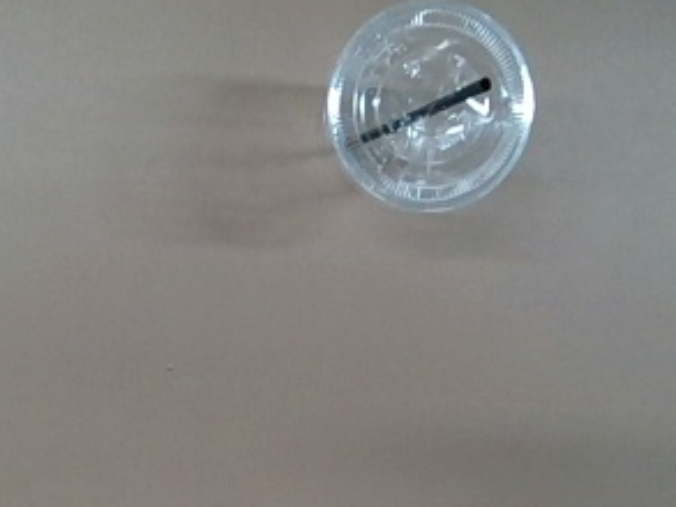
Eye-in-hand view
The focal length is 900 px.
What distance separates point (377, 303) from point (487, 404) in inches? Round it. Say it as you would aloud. four inches
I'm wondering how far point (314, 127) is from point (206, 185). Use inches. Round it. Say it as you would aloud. three inches
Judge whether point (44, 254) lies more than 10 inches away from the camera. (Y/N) Y
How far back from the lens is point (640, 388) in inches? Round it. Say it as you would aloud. twenty-four inches
